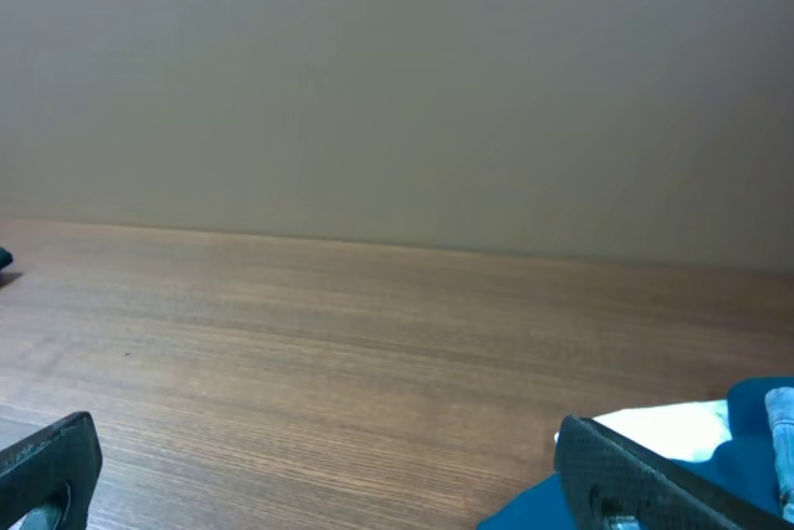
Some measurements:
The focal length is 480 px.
Prompt: Say how the jaws should travel, in their own frame, to arrive at the navy cloth at pixel (740, 468). Measure in cm. Answer in JSON. Positive means right and down and forward.
Response: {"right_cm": 22.8, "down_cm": 14.7, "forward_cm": 12.6}

Prompt: I need the distance from the fingertips to the denim at pixel (788, 402). Measure in cm. Answer in JSON.
Response: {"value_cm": 35.3}

